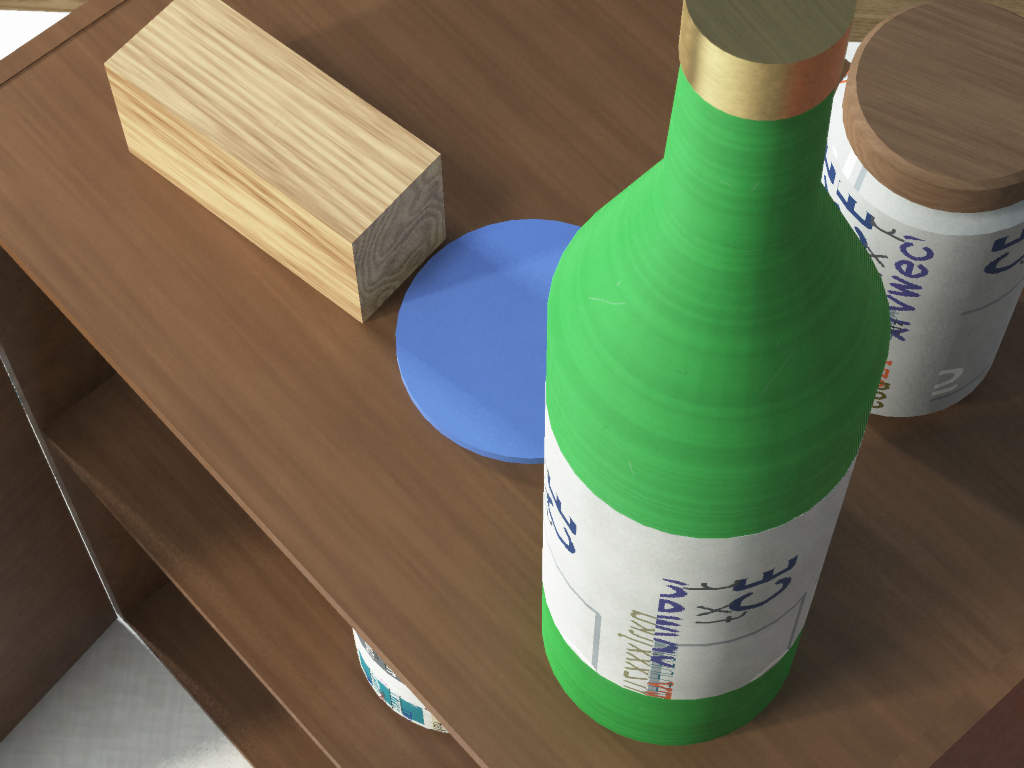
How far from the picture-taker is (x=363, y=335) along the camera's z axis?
0.693 metres

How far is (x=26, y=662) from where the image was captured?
1.054 m

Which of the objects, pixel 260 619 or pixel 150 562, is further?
pixel 150 562

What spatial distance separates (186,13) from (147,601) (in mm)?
487

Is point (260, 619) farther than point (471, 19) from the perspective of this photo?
Yes

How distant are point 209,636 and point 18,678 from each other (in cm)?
9.9

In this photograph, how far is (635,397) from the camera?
46.0 cm

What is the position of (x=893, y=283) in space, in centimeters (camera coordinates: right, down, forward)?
(10.6, -2.8, 60.6)

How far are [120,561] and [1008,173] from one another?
60.8 cm

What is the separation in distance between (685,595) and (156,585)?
2.053 ft

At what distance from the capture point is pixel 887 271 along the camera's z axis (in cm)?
60.2

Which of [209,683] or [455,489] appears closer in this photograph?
[455,489]

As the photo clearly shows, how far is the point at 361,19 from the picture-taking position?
2.463 feet

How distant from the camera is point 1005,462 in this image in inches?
26.44

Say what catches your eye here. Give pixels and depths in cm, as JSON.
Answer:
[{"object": "jar", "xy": [936, 189], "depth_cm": 56.5}, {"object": "block", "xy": [280, 151], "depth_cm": 66.7}]

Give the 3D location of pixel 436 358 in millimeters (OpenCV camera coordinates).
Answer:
(-24, -8, 685)

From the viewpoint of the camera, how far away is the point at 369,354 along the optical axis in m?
0.690

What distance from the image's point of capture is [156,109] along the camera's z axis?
68.0 cm
